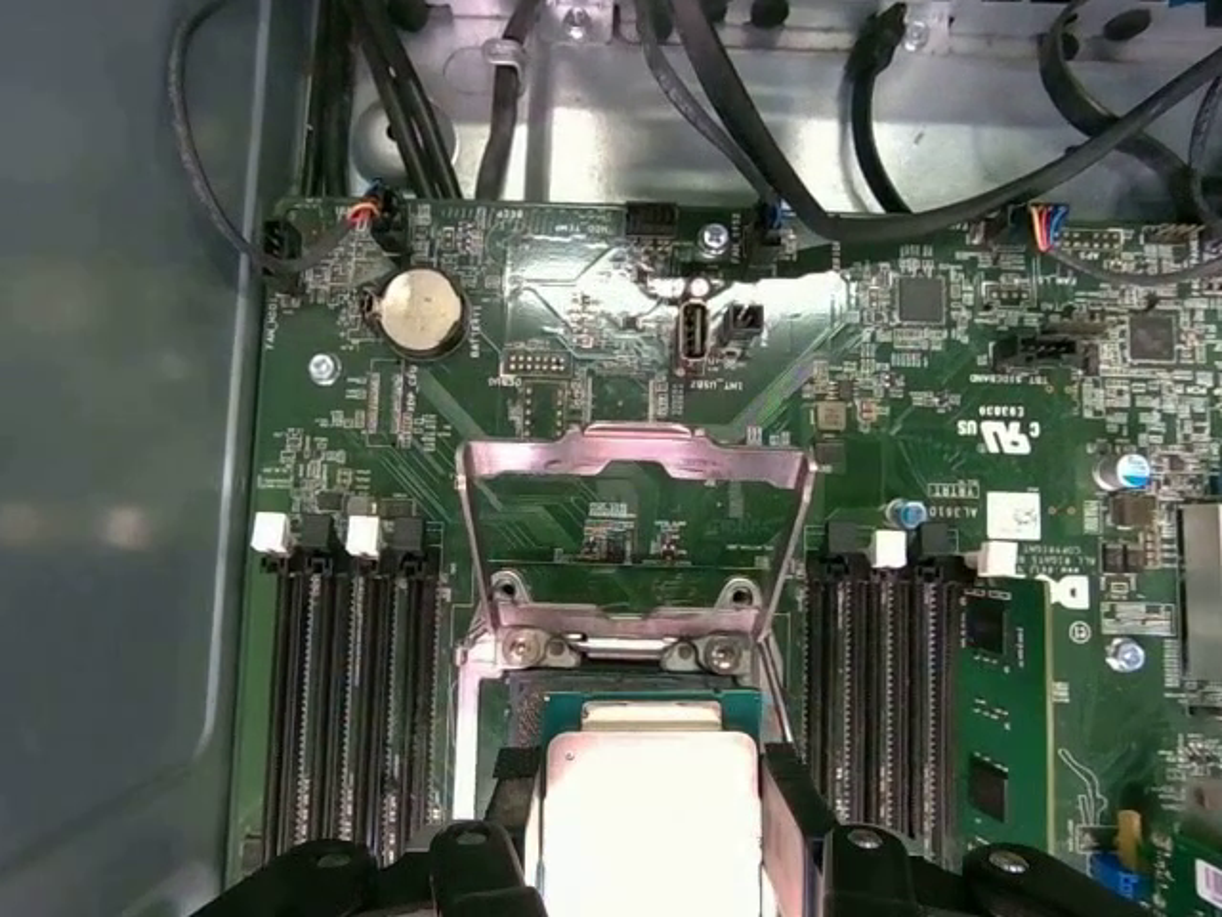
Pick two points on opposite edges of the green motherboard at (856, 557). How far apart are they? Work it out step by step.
Real span ≈ 21.7 cm
Edge pixels: (256, 533), (1183, 571)
Span in the image = √((1183 − 256)² + (571 − 533)²) = 928 px
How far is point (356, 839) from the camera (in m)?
0.173
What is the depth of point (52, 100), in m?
0.118
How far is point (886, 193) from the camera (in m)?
0.195
